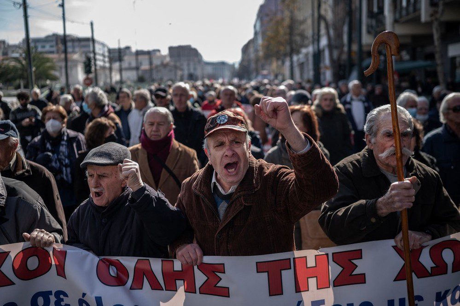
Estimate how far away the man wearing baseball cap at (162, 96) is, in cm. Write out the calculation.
Opposite edges: (161, 86), (161, 106)
Real size ≈ 32.3 cm
Size in the image = 106 − 86 = 20 px
Focal length ≈ 520 px
Distance from the camera = focal length × real size ÷ size in the image = 520 × 32.3 ÷ 20 = 839.8 cm
